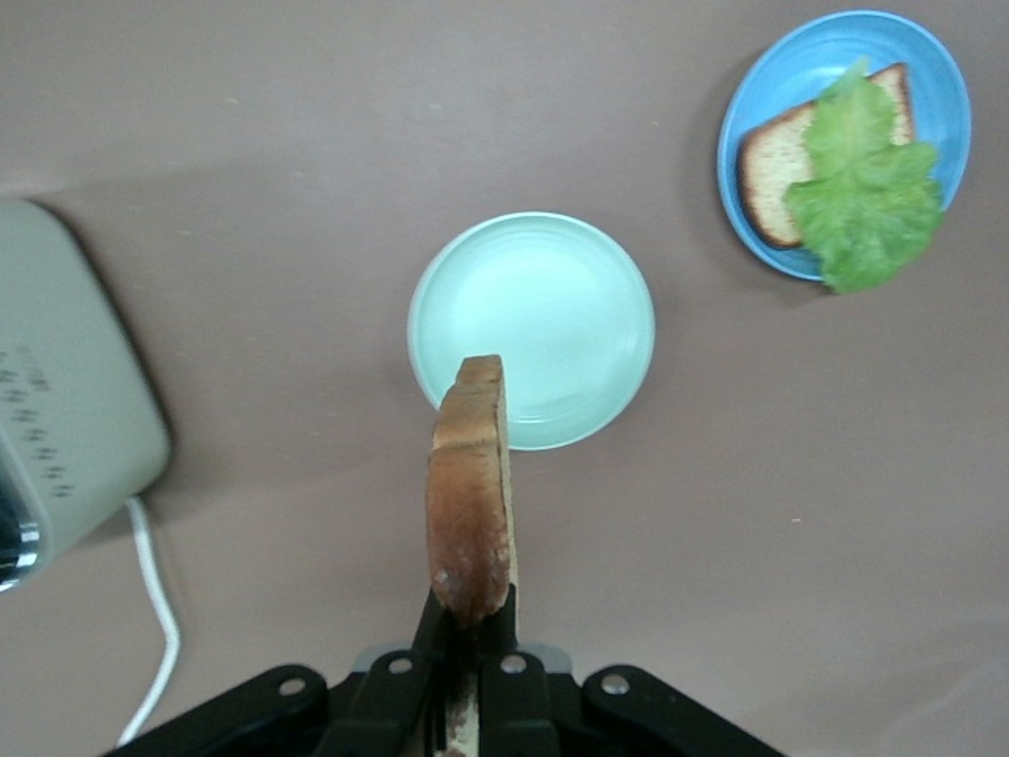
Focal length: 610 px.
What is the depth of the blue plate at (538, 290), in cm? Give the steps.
Actual size ≈ 20.3 cm
Edge pixels: (427, 269), (640, 384)
Size in pixels = √((640 − 427)² + (384 − 269)²) = 242 px
Depth = focal length × actual size / size in pixels = 610 × 20.3 / 242 = 51.2 cm
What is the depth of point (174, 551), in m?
0.565
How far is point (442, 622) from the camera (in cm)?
13.7
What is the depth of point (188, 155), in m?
0.474
